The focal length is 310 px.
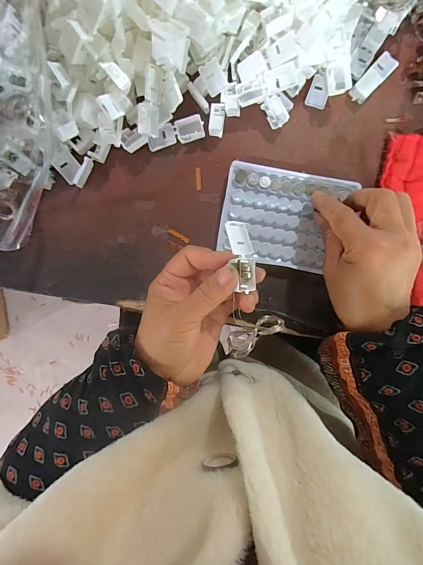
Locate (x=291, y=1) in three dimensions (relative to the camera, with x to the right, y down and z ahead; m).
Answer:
(0.069, -0.243, 0.271)

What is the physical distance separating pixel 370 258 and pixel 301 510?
17.6cm

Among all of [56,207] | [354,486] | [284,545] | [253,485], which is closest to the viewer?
[284,545]

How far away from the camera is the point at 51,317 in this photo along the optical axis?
101.1 centimetres

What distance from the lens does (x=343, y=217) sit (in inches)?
10.16

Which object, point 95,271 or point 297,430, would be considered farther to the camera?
point 95,271

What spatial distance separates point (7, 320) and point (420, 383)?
1.115 m

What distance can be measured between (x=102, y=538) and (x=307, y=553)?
11.2 centimetres

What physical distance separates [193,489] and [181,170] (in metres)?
0.266

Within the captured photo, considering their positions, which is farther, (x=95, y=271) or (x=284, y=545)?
(x=95, y=271)

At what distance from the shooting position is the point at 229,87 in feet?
0.954

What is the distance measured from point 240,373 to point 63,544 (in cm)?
18.6

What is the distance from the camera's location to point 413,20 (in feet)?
1.007

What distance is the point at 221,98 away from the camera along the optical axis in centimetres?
29.2

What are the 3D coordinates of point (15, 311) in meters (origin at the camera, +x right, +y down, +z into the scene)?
(-0.629, 0.092, 1.002)

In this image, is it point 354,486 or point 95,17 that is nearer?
point 354,486

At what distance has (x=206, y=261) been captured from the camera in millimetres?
247

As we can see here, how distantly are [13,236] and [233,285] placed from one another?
168 mm

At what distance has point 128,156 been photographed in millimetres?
305

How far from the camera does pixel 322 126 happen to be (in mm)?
317

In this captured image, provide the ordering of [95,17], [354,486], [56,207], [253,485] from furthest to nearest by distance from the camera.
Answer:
[56,207], [95,17], [354,486], [253,485]

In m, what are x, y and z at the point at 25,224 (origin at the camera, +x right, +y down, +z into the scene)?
(-0.140, -0.043, 0.235)

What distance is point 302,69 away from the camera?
29.4 cm
